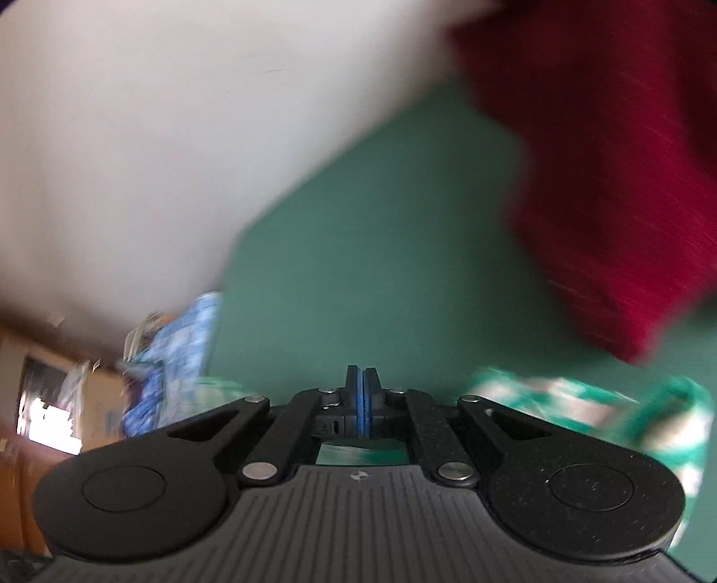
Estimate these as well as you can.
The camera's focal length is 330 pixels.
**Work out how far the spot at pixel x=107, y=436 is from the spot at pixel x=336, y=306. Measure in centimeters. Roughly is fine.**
Just about 108 cm.

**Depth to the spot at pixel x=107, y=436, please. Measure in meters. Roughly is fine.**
0.81 m, roughly.

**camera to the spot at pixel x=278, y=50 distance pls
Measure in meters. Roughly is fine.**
Looks like 0.23 m.

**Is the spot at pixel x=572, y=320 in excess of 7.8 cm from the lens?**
Yes

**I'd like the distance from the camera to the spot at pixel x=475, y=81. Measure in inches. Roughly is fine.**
The depth is 8 in.

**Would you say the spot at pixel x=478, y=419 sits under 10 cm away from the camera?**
Yes

